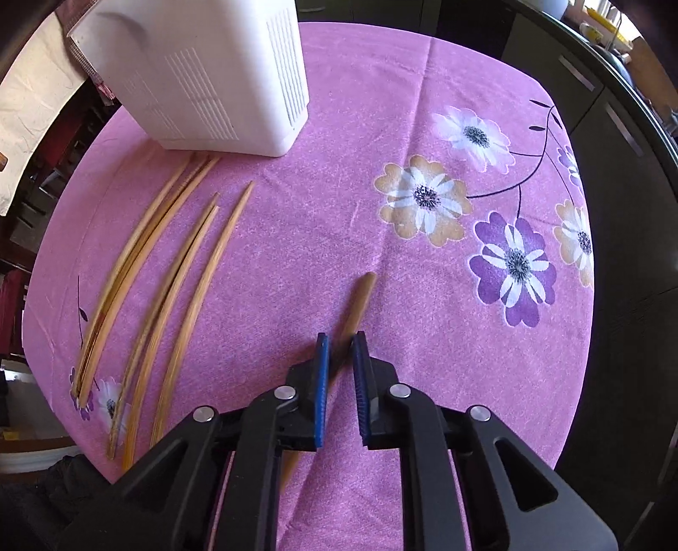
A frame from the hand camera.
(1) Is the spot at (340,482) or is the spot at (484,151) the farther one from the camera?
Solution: spot at (484,151)
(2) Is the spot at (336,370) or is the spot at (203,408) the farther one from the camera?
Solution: spot at (336,370)
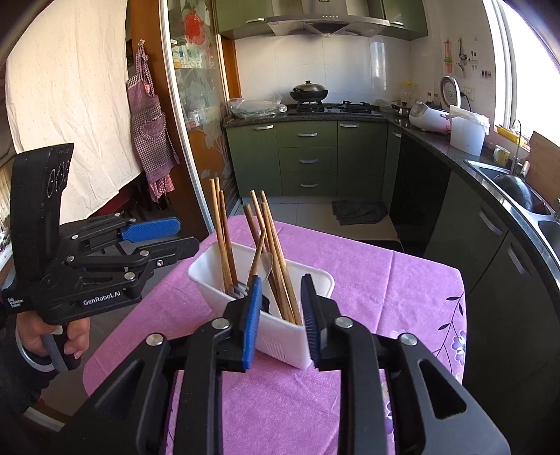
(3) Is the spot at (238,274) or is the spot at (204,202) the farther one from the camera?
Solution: spot at (204,202)
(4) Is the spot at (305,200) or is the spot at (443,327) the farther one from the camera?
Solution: spot at (305,200)
